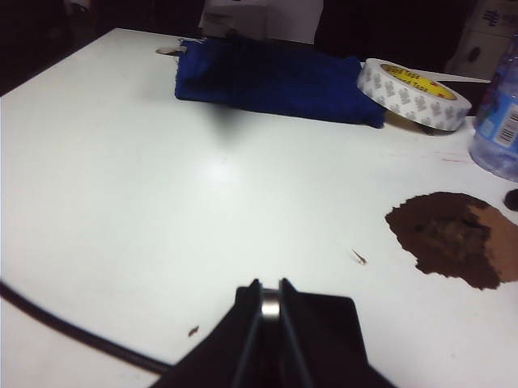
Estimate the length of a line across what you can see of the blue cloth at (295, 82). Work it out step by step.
Real size ≈ 19.3 cm
Opposite edges: (179, 63), (363, 93)
Size in the image = √((363 - 179)² + (93 - 63)²) = 186 px
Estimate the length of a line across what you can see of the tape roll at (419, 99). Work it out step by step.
Real size ≈ 10.8 cm
Opposite edges: (360, 71), (463, 119)
Size in the image = √((463 - 360)² + (119 - 71)²) = 114 px
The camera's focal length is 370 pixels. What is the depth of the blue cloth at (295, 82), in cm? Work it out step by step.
Distance from the camera = focal length · real size / size in the image = 370 · 19.3 / 186 = 38.4 cm
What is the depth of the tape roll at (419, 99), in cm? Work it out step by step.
Distance from the camera = focal length · real size / size in the image = 370 · 10.8 / 114 = 35.1 cm
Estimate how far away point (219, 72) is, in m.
0.375
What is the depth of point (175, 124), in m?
0.292
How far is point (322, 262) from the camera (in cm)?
19.7
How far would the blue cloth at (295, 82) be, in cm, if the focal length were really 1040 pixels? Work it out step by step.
Distance from the camera = focal length · real size / size in the image = 1040 · 19.3 / 186 = 107.9 cm
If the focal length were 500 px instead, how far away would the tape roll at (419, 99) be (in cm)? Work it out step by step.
Distance from the camera = focal length · real size / size in the image = 500 · 10.8 / 114 = 47.4 cm
